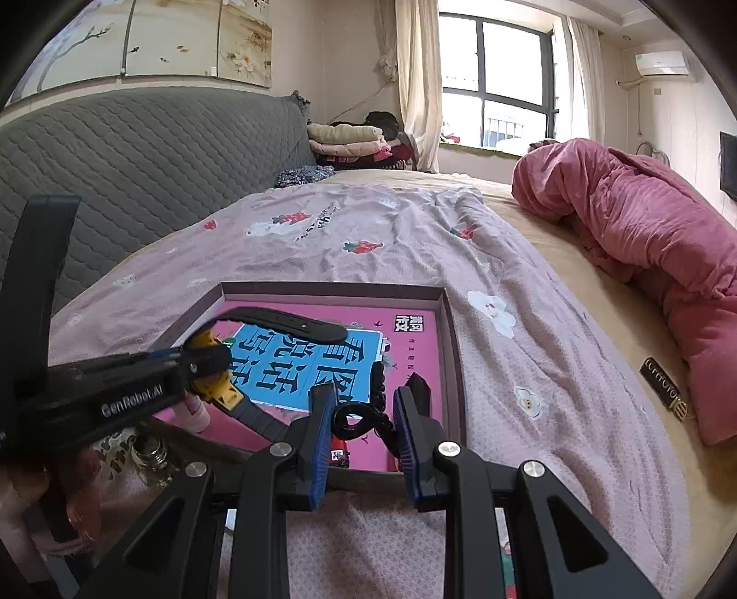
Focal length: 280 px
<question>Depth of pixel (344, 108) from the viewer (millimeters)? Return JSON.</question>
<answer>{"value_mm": 2145}</answer>
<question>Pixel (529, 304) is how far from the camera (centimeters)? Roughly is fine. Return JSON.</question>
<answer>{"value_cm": 32}</answer>
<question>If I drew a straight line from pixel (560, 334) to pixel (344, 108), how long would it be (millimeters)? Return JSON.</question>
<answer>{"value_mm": 2823}</answer>
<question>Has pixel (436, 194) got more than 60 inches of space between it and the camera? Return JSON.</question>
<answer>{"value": false}</answer>
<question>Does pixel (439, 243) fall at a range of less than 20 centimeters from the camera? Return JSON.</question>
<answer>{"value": false}</answer>
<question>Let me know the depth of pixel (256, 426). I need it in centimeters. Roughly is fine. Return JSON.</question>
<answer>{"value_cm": 17}</answer>
